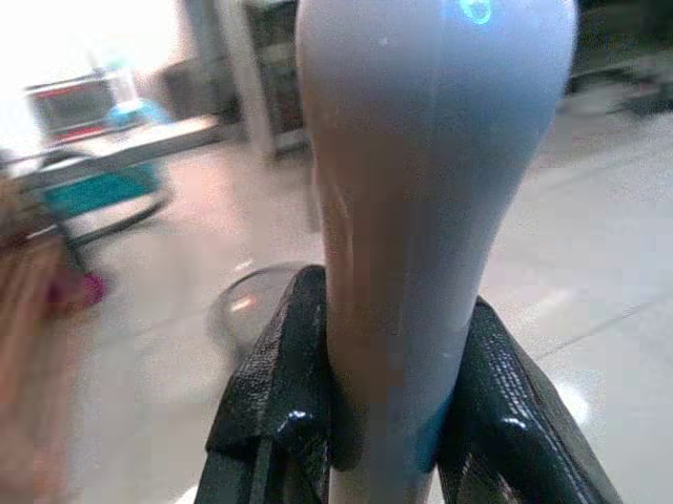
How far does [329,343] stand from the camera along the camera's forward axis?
2.49 inches

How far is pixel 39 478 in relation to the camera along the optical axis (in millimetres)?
739

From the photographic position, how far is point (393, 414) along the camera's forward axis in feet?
0.204

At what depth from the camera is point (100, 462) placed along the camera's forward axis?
832mm

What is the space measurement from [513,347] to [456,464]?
22 mm

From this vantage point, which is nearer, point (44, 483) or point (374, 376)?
point (374, 376)

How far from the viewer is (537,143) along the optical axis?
5.7 cm

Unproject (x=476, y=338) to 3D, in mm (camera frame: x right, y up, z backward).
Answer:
(21, -13, -64)

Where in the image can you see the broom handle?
[421, 189]

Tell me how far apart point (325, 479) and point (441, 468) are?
20mm

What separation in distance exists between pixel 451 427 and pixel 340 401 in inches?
0.66

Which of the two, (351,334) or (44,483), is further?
(44,483)

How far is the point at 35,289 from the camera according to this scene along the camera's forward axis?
876mm

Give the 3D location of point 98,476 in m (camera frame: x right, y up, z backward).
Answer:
(-0.461, -0.433, -0.816)

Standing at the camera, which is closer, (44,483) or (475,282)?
(475,282)

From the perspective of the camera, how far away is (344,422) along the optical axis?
0.066 meters

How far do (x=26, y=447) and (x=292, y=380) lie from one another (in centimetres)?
106.8

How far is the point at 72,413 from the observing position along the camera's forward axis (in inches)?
35.99
